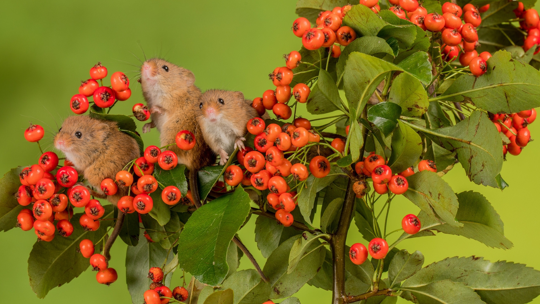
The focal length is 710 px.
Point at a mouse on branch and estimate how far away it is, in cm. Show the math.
Location: (176, 114)
Endpoints: (155, 57), (199, 205)
Apparent span = sqrt((199 - 155)^2 + (205 - 57)^2) = 154 px
Physical span ≈ 5.3 cm
Distance from the camera = focal length * physical span / apparent span = 710 * 5.3 / 154 = 24.4 cm
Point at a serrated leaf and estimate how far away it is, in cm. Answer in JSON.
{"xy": [488, 279], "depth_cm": 25.4}
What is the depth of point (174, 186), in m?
0.225
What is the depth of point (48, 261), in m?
0.249
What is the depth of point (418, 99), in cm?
21.8
